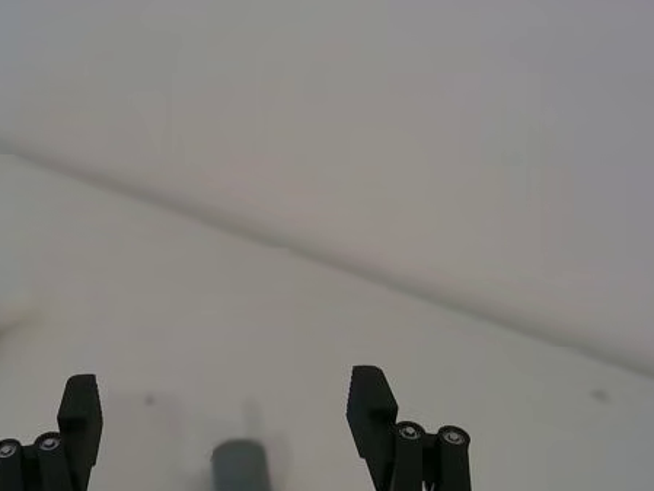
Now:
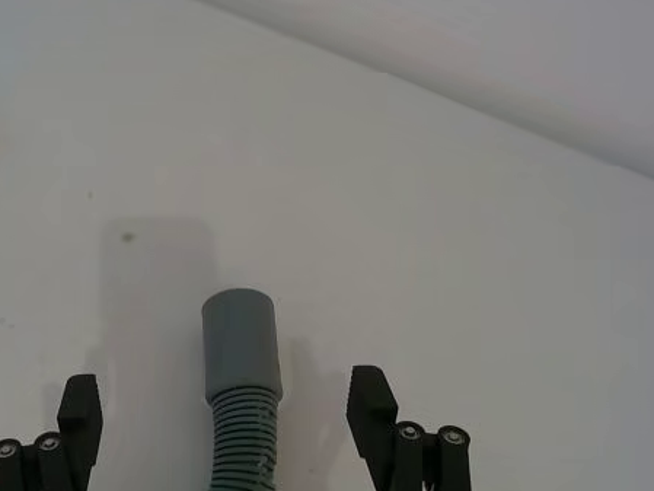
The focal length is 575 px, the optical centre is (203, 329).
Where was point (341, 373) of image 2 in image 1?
out of view
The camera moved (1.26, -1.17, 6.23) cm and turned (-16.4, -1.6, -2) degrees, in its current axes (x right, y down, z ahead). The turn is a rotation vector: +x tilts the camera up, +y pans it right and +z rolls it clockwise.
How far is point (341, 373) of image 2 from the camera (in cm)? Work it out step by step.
In image 1: out of view, so can't triangulate
Depth ~ 21.9 cm
